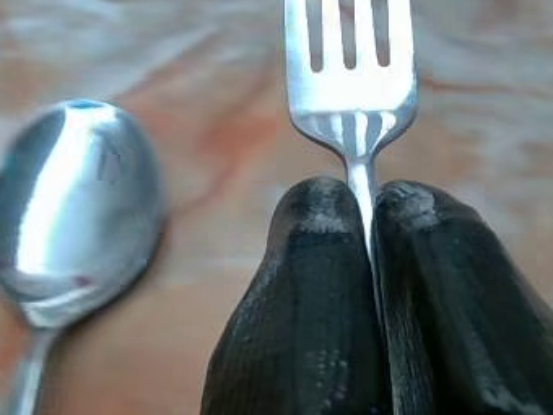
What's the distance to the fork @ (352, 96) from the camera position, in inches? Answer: 5.3 in.
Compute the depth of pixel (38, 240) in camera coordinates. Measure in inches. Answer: 5.6 in.
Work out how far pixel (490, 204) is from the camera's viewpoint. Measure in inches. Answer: 6.2 in.
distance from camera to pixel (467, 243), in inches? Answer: 2.9 in.
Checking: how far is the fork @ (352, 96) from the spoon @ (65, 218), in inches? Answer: 2.7 in.
